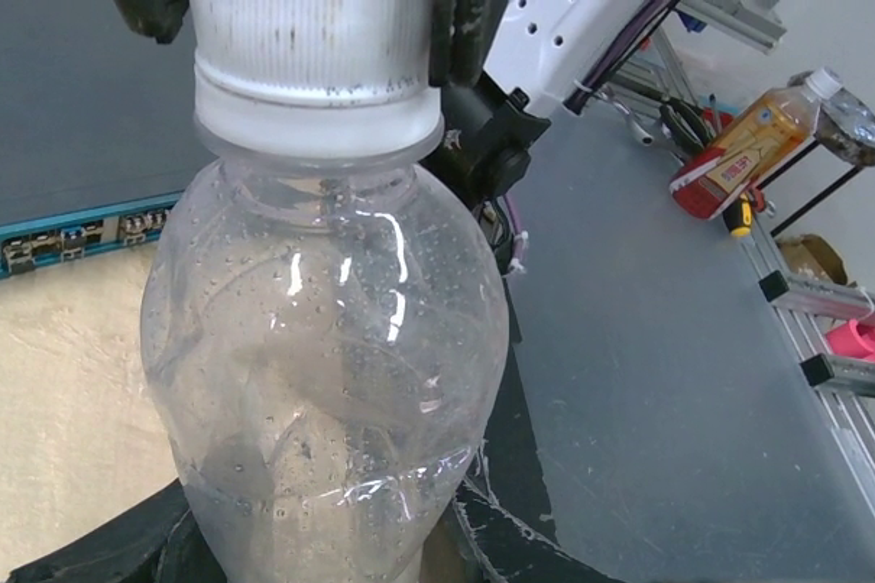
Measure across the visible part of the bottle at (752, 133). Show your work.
Actual size ≈ 6.5 cm
Edges: (738, 118), (778, 162)
Apparent size = sqrt((778 - 738)^2 + (162 - 118)^2) = 59 px
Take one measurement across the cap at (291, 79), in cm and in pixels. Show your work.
Actual size ≈ 2.8 cm
Edges: (195, 79), (427, 79)
Apparent size = 427 - 195 = 232 px
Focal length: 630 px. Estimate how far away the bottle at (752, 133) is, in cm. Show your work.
Distance = focal length * actual size / apparent size = 630 * 6.5 / 59 = 69.4 cm
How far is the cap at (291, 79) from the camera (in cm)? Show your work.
Distance = focal length * actual size / apparent size = 630 * 2.8 / 232 = 7.6 cm
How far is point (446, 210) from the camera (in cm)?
9.2
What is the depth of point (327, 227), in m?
0.080
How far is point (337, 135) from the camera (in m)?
0.073
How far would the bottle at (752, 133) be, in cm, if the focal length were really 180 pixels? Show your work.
Distance = focal length * actual size / apparent size = 180 * 6.5 / 59 = 19.8 cm
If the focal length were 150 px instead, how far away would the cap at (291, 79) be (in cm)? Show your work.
Distance = focal length * actual size / apparent size = 150 * 2.8 / 232 = 1.8 cm
